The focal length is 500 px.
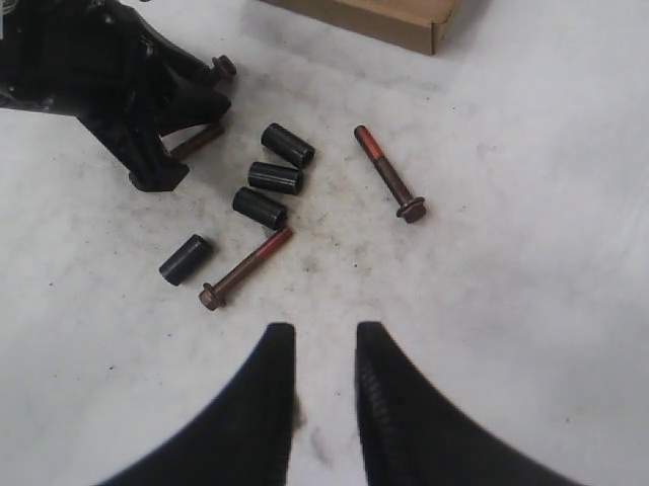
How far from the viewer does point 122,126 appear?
0.267 metres

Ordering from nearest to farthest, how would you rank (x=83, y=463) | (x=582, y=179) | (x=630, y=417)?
(x=630, y=417) → (x=582, y=179) → (x=83, y=463)

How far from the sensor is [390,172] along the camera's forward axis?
324mm

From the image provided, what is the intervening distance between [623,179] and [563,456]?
6.59 inches

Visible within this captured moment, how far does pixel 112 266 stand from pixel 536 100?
0.314 m

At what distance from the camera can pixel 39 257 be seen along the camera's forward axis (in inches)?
14.71

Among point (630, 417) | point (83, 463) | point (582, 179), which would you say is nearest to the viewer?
point (630, 417)

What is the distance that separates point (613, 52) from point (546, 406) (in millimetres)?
225

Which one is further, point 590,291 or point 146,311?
point 146,311

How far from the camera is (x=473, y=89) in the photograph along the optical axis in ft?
1.097

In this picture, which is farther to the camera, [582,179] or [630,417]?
[582,179]

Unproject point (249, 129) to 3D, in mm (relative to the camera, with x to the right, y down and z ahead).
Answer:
(-54, -67, 359)

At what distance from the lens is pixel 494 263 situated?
1.023 feet

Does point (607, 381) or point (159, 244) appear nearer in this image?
point (607, 381)

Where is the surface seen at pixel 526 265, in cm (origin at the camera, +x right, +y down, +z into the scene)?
(12.5, 2.8, 30.8)

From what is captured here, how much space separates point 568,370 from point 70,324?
0.332 m

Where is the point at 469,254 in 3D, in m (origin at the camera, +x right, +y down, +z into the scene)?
(0.092, 0.021, 0.316)

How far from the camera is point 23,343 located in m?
0.365

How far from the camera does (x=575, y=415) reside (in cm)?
28.8

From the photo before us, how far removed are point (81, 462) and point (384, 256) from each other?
25.0 centimetres

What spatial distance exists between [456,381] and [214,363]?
0.517 ft

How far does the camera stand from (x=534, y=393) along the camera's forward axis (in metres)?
0.294

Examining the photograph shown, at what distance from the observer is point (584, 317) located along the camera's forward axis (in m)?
0.296
